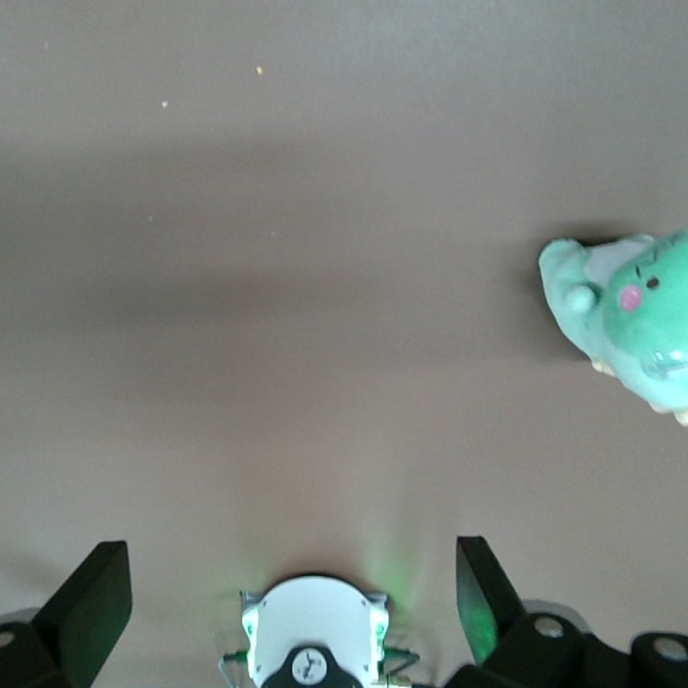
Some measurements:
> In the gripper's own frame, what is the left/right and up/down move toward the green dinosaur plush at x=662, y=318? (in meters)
0.23 m to the right, 0.05 m up
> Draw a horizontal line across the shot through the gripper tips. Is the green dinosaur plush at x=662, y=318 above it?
Yes
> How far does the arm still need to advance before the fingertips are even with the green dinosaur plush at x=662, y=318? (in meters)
Approximately 0.20 m
